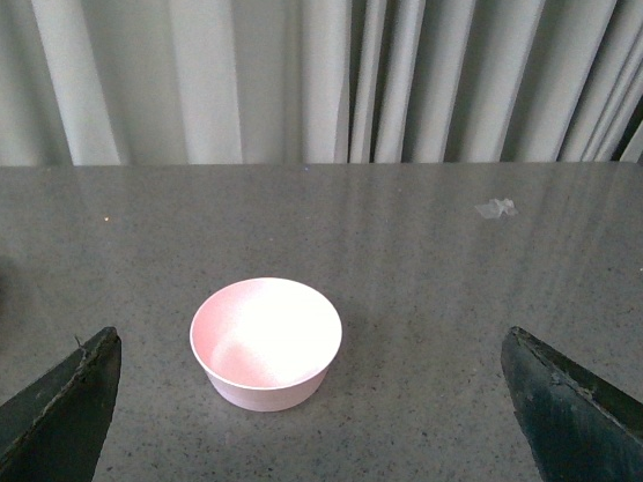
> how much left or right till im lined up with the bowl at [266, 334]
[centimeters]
1.5 centimeters left
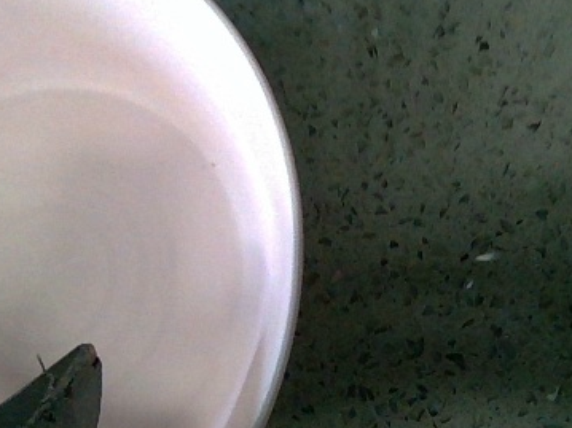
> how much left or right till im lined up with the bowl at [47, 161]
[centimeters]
6.4 centimeters left
